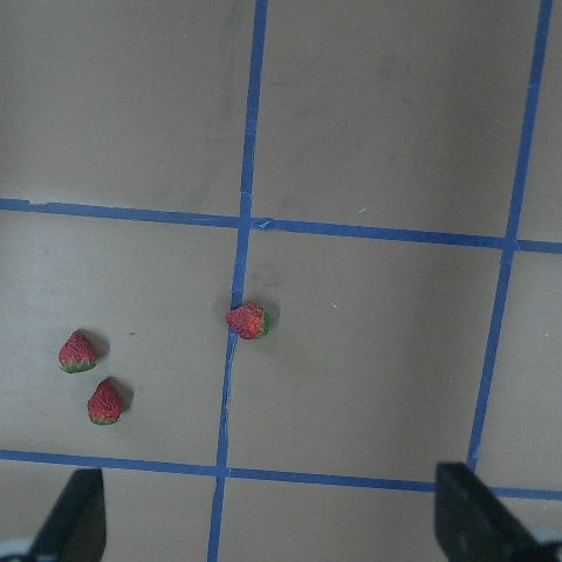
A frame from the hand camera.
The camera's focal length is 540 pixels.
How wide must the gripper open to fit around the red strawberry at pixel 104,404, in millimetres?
32
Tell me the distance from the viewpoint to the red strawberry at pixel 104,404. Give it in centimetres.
48.5
